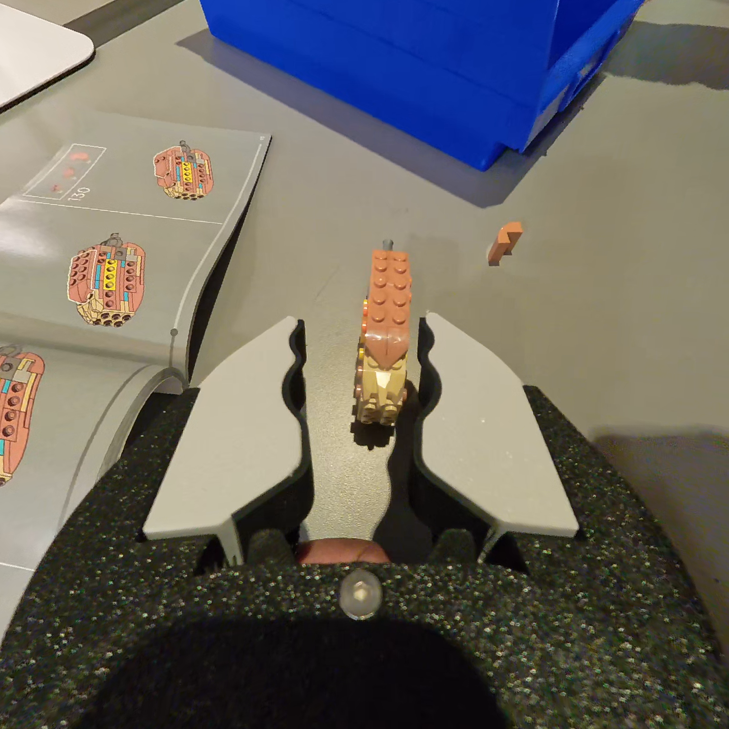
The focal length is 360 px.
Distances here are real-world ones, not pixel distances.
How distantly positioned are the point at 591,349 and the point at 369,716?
0.20 meters

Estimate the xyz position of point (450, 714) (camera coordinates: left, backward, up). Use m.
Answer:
(-0.009, -0.042, -0.038)

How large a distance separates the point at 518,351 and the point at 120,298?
0.19 metres

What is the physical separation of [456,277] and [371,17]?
6.36 inches

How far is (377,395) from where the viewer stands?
13.4 centimetres

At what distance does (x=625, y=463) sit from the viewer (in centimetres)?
16.6

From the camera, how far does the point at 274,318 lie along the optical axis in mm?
186

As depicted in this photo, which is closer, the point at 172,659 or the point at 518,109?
the point at 172,659

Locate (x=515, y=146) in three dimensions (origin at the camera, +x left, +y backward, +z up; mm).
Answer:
(-91, -211, 132)

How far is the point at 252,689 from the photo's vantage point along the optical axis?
0.144 ft

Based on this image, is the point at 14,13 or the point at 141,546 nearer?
the point at 141,546

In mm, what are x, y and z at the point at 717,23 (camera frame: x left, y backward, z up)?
(-371, -362, 360)

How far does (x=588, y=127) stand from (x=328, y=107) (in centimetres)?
20.2

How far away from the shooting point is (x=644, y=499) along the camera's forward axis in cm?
16.1

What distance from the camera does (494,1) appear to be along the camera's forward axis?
0.16 metres

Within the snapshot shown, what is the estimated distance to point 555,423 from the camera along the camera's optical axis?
83 millimetres

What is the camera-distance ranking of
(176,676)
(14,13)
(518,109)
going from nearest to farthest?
(176,676) < (518,109) < (14,13)

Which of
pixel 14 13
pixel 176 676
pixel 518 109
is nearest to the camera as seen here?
pixel 176 676

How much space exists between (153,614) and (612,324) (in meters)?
0.23

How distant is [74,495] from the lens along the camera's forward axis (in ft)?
0.39

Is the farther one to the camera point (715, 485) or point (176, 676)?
point (715, 485)

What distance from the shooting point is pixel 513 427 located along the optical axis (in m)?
0.08

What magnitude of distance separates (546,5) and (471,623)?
8.94 inches
